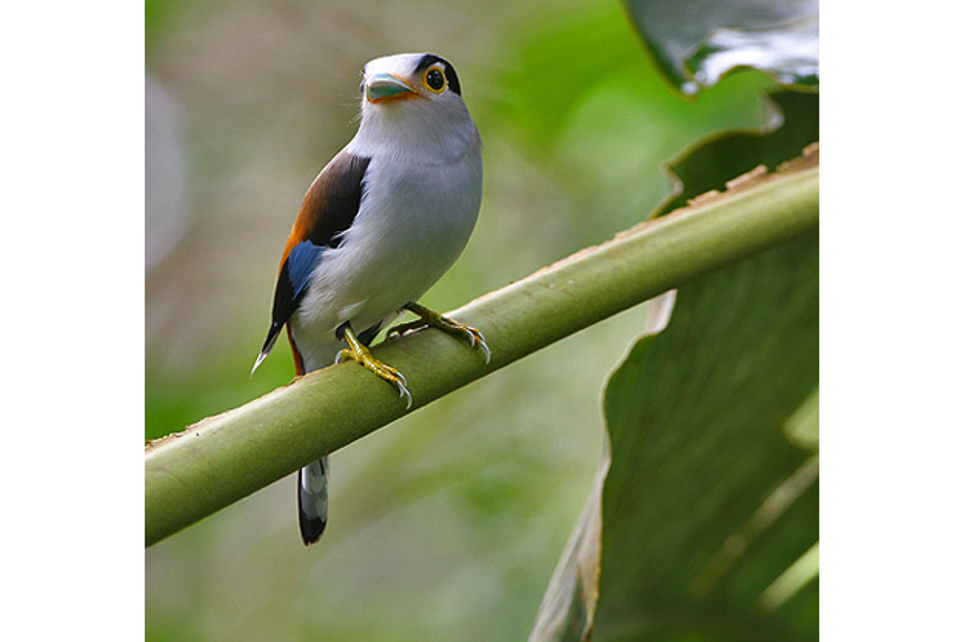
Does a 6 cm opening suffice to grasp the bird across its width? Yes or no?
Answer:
yes
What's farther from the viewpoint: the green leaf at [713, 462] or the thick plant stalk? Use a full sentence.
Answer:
Of the pair the green leaf at [713, 462] and the thick plant stalk, the one farther out is the green leaf.
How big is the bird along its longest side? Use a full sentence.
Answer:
From one end to the other, the bird is roughly 15.3 cm.
